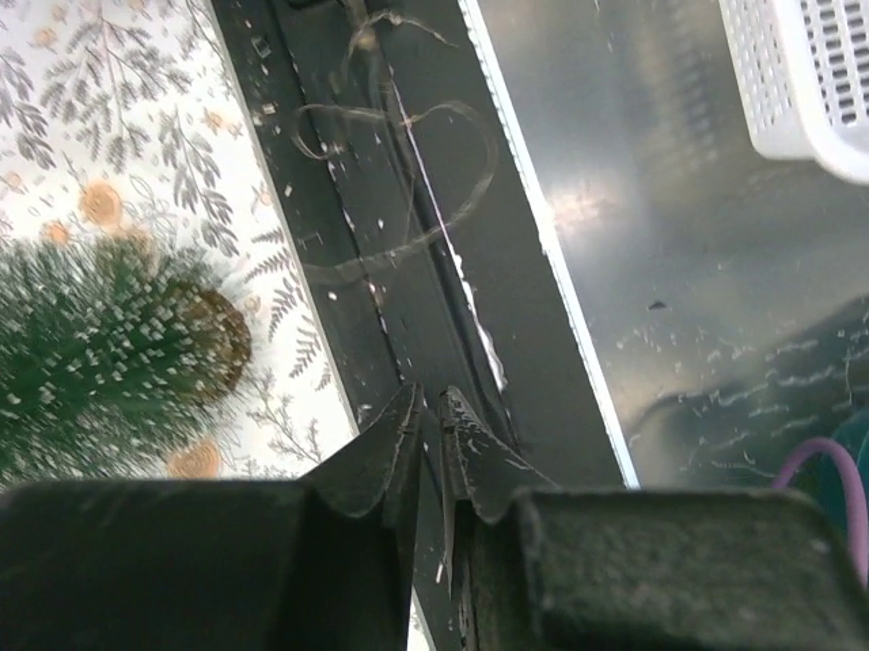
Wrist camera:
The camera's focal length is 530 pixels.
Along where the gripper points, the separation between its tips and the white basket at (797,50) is 18.0 cm.
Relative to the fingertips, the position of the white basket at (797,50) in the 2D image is higher.
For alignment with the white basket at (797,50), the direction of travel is right.
